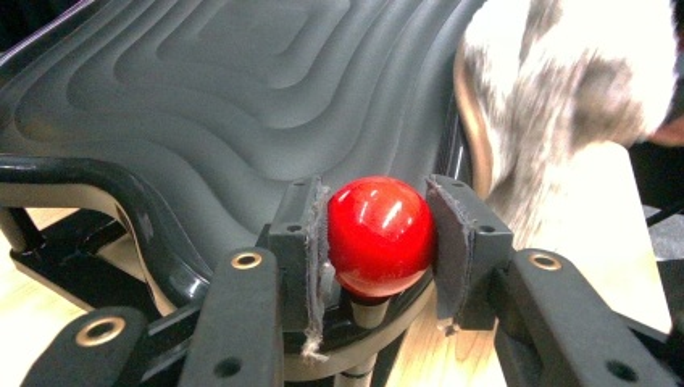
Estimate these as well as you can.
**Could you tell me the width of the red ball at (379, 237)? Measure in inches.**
Around 1.1 inches.

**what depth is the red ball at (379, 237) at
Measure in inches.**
Around 3.5 inches.

